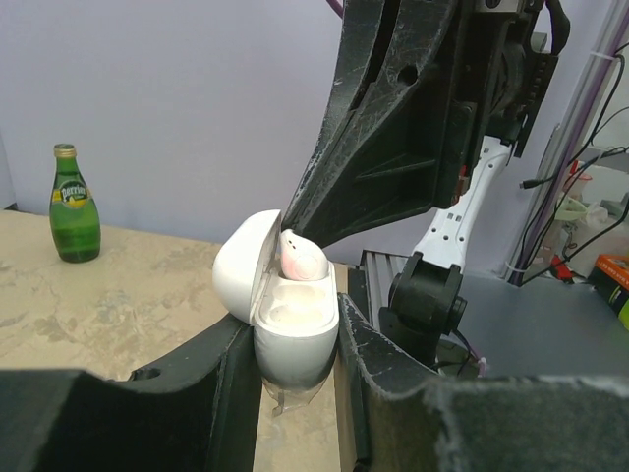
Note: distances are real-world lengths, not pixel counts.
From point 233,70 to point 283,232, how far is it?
603 mm

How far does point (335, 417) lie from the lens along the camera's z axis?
0.435 metres

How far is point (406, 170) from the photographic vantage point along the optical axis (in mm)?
173

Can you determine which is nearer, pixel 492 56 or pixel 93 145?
pixel 492 56

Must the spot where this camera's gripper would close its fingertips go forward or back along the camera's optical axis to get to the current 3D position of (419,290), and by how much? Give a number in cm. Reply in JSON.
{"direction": "forward", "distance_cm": 30.1}

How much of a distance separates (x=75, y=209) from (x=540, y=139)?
2.548ft

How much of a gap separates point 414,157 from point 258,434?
34.9 centimetres

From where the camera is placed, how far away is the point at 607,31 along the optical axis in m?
0.578

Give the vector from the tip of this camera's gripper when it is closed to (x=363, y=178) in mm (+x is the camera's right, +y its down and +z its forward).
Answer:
(26, -49, 10)

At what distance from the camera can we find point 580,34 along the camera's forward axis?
594 millimetres

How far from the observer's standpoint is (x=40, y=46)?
0.659 metres

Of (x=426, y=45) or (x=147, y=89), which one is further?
(x=147, y=89)

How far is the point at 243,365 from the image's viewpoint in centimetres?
9.1

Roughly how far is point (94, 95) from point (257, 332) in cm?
76.3

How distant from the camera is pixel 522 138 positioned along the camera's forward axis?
496mm

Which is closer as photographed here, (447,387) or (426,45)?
(447,387)

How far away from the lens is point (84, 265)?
620 millimetres

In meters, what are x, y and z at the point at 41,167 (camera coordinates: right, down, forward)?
(-0.559, -0.143, 0.759)

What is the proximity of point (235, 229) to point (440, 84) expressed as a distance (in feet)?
2.183

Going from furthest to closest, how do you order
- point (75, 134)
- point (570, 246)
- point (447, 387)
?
point (570, 246) → point (75, 134) → point (447, 387)

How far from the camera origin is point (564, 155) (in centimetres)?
64.9

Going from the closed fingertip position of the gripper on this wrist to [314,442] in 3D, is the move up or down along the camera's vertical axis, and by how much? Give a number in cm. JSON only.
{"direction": "down", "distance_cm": 19.1}

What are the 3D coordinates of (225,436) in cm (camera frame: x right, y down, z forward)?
(-1.9, 3.9, 7.6)

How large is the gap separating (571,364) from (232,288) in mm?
634

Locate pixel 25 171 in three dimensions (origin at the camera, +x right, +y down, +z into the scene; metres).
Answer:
(-0.598, -0.136, 0.766)

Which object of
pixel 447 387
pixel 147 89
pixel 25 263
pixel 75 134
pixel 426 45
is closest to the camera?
pixel 447 387

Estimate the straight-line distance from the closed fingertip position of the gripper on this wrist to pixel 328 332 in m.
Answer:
0.048
